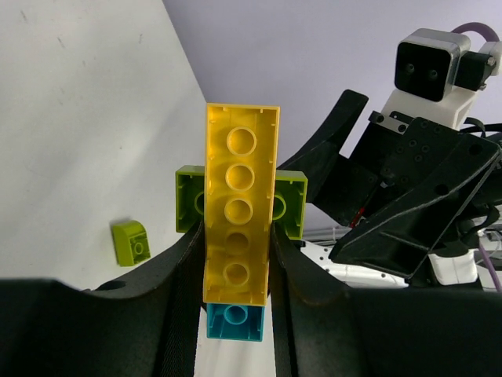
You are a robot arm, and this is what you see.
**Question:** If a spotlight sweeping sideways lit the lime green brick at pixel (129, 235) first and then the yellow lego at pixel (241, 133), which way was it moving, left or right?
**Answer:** Right.

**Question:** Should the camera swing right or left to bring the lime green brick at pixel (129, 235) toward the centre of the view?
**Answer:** Left.

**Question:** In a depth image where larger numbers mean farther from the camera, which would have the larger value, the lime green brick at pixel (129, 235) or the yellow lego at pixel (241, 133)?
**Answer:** The lime green brick.

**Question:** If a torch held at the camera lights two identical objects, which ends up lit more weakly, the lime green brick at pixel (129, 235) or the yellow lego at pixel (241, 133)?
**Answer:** The lime green brick.

